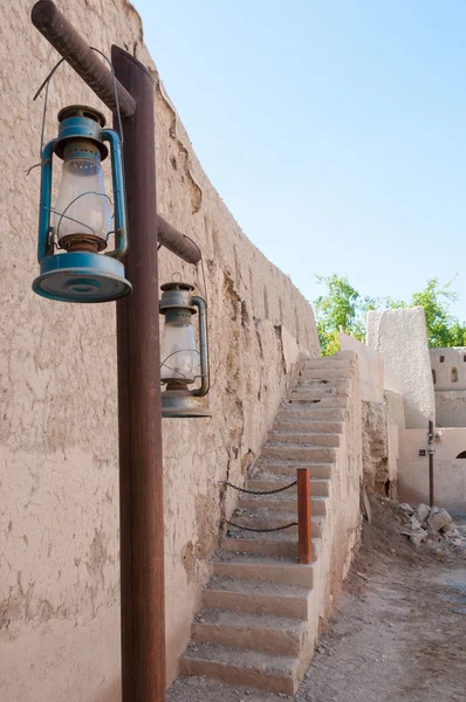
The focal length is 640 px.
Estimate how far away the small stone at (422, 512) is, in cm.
1085.2
